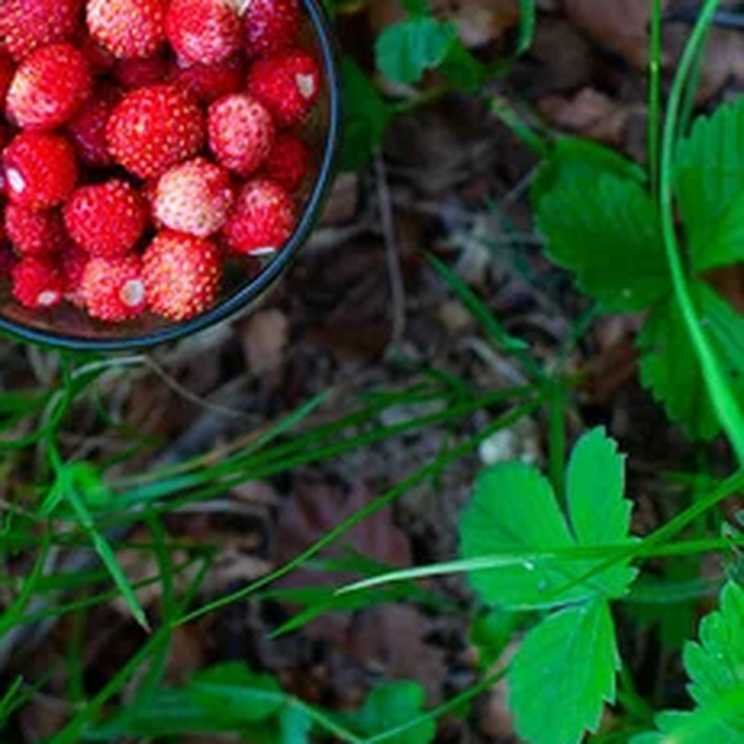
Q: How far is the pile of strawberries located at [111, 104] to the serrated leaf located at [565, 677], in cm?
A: 10.8 cm
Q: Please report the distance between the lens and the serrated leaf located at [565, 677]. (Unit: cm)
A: 40.6 cm
